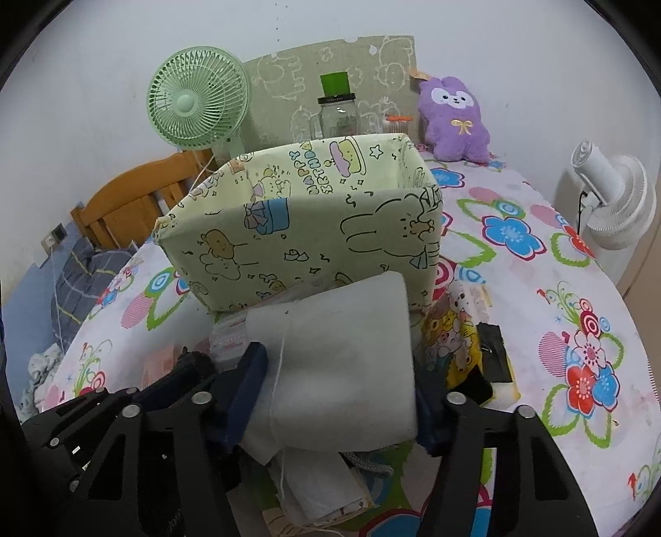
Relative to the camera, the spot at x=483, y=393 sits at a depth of 3.5 in.
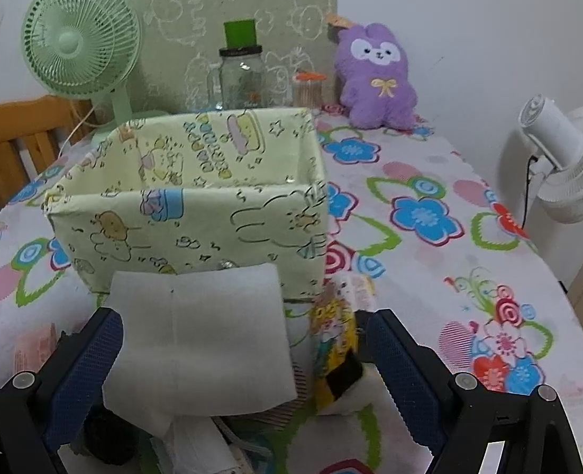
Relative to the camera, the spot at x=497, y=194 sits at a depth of 30.2 in.
